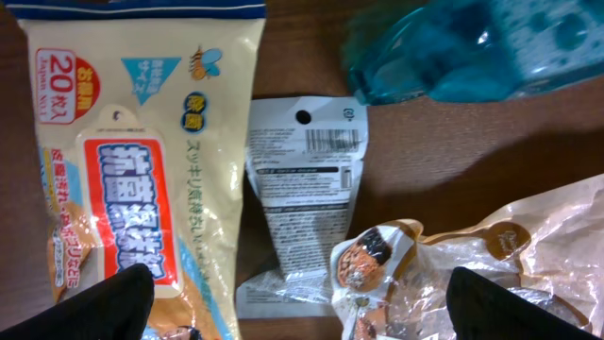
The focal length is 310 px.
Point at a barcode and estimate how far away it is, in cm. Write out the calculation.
Position in the image: (326, 141)
Endpoints: (306, 141), (359, 141)
Size in pixels = 359 - 306 = 53 px
Actual size ≈ 3.2 cm
Distance = focal length · actual size / size in pixels = 310 · 3.2 / 53 = 18.7 cm
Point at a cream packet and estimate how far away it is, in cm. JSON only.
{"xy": [142, 66], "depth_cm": 15.7}
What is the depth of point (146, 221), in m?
0.165
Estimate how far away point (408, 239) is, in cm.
17.8
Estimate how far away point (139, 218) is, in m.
0.165
